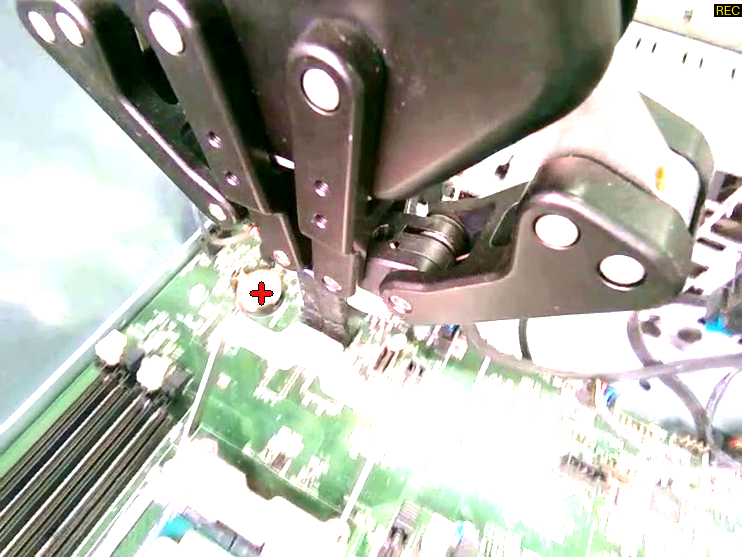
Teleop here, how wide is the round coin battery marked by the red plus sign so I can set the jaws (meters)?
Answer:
0.022
